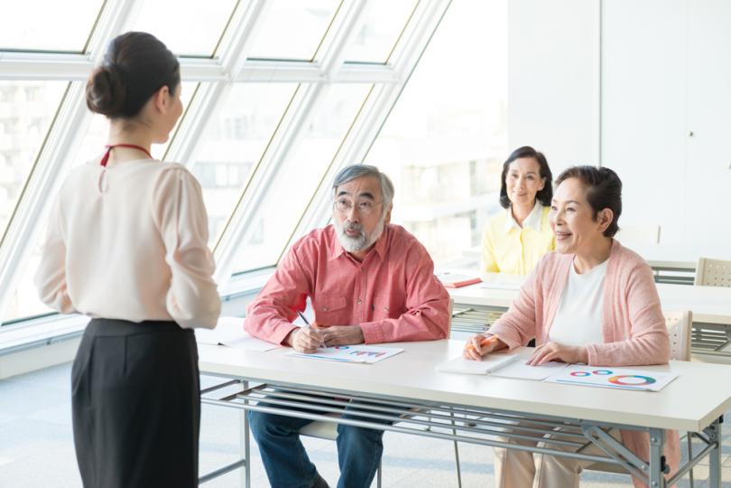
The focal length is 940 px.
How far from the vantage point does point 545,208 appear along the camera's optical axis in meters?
5.15

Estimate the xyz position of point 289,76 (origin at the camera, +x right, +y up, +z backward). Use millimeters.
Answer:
(-596, 1308, -7336)

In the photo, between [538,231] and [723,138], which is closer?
[538,231]

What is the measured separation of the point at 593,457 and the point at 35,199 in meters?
4.46

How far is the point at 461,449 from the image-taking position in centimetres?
454

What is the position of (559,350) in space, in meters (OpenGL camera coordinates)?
(0.59, -0.32, -2.86)

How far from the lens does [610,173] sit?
3.18m

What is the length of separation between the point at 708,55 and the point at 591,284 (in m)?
4.96

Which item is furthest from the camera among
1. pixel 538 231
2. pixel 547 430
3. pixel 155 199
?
pixel 538 231

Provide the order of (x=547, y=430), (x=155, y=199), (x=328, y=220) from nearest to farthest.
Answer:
(x=155, y=199) → (x=547, y=430) → (x=328, y=220)

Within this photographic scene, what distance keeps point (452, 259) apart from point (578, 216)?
22.6 ft

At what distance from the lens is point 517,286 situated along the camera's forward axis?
4664 mm

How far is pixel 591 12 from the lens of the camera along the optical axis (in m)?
7.82

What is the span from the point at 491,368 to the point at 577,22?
570cm

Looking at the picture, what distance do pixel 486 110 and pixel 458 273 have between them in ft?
17.3

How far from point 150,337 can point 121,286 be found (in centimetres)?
13

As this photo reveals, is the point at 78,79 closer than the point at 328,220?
Yes

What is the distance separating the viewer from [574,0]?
25.9ft

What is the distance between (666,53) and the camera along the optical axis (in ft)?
24.7

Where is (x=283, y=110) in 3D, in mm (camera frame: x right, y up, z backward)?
(-685, 1116, -7871)

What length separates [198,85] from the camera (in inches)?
266

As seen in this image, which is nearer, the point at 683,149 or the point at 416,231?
the point at 683,149

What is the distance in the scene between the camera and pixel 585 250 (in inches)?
123
